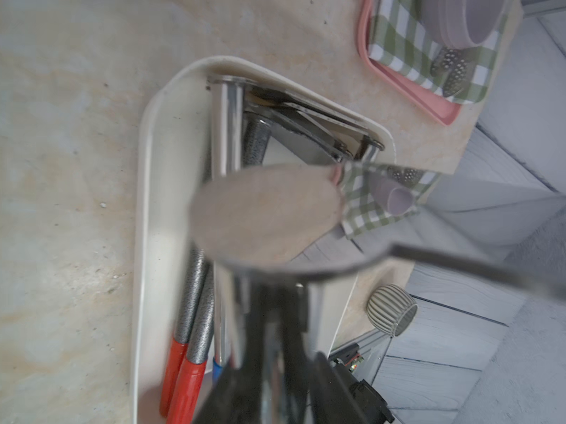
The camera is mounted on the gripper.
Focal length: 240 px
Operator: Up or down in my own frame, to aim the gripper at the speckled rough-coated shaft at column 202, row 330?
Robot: The gripper should go down.
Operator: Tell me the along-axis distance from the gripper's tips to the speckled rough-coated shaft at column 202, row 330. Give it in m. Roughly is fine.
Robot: The speckled rough-coated shaft at column 202, row 330: 0.10 m.
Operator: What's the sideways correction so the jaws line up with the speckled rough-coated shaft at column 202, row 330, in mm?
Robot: About 65 mm left.
